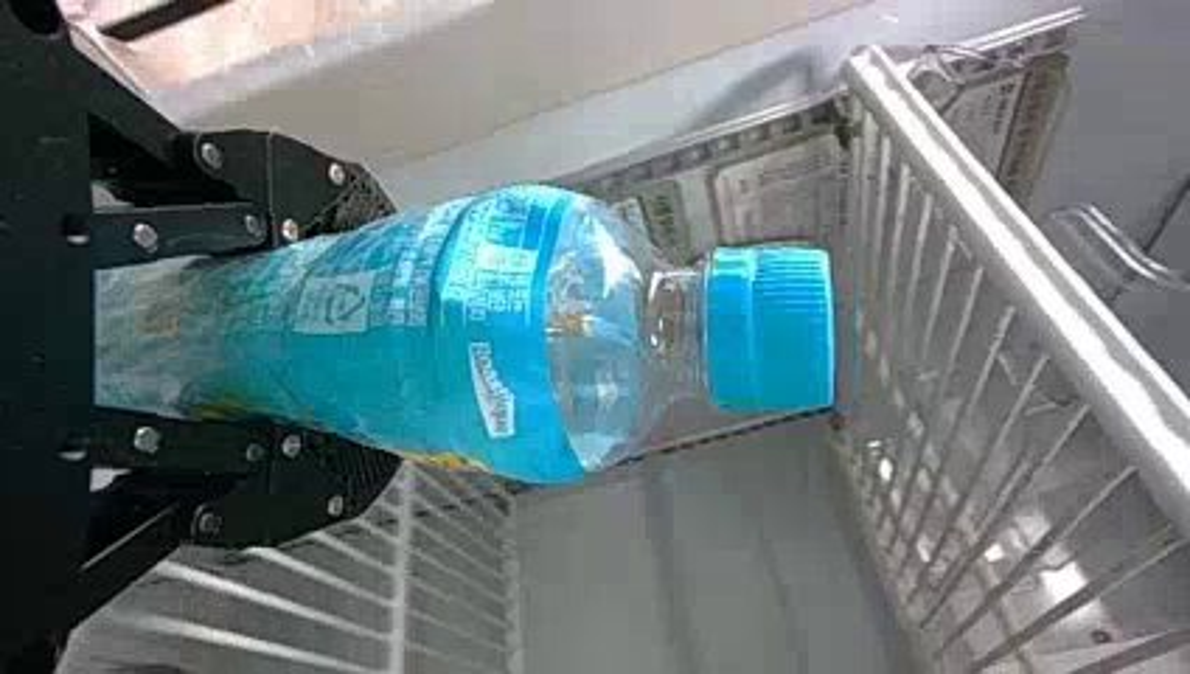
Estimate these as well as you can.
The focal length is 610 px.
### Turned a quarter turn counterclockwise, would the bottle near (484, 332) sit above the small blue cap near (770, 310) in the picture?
No

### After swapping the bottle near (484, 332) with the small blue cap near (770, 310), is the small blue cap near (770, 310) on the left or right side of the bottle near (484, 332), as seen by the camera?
Left

